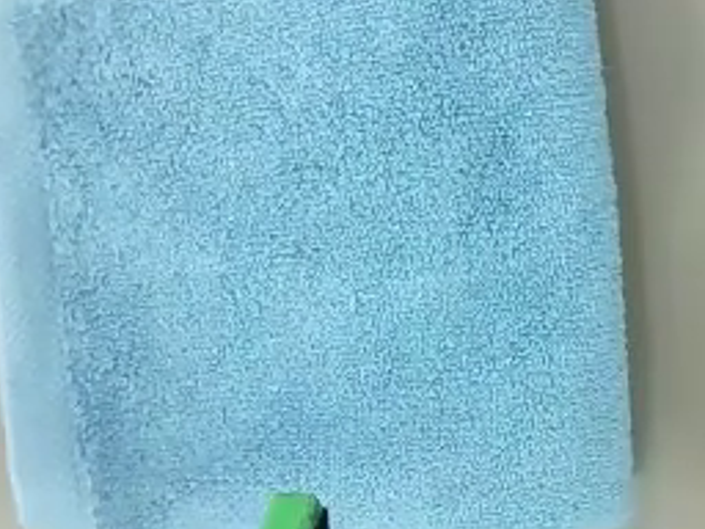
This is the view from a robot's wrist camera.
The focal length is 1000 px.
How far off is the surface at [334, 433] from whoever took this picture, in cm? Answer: 26.9
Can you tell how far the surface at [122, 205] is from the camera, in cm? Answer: 27.7
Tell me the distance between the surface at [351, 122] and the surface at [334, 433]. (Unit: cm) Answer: 8.4
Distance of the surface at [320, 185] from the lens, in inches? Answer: 10.0
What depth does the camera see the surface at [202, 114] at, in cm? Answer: 26.2
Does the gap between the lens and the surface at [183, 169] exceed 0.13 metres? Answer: yes
